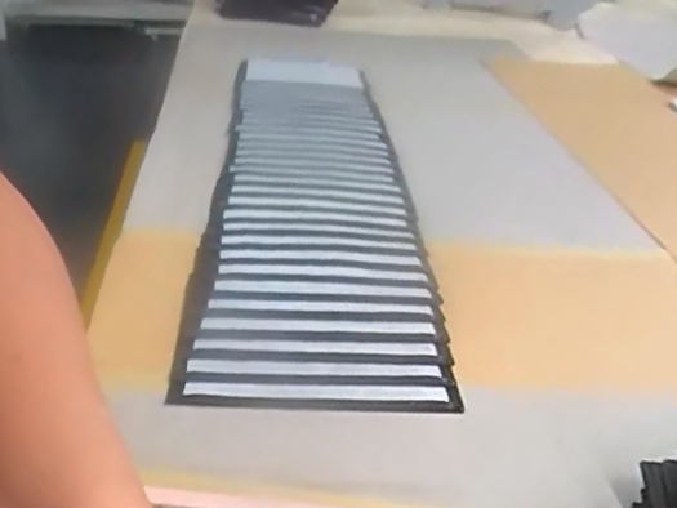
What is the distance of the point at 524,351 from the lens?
828mm

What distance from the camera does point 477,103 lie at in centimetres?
104.7

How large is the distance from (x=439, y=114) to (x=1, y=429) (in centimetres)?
99.1

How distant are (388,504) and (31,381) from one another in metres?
0.187

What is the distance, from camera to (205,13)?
1.123 m

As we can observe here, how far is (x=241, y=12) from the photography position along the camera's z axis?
113.6cm

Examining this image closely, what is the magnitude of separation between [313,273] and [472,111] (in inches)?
24.56

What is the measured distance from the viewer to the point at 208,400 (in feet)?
1.348

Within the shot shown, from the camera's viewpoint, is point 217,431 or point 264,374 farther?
point 264,374

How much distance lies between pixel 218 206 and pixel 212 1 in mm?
658

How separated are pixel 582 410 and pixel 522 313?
364 millimetres

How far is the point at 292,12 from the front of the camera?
123.1cm

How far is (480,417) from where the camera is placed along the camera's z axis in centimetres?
42.5

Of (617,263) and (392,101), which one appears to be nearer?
(617,263)

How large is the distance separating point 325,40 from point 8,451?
1.014 m

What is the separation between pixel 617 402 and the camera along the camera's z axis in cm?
43.9

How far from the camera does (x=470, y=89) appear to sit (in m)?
1.069

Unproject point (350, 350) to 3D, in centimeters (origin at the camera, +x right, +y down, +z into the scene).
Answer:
(0.7, 6.1, 46.4)

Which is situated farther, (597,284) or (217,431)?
(597,284)

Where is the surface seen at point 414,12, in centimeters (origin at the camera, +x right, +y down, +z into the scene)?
(13.6, -43.3, 131.1)

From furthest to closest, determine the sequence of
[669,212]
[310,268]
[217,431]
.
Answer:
[669,212] > [310,268] > [217,431]

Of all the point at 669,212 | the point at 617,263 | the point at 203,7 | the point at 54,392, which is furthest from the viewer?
the point at 203,7

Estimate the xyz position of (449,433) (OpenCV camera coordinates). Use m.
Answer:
(0.063, 0.102, 0.415)
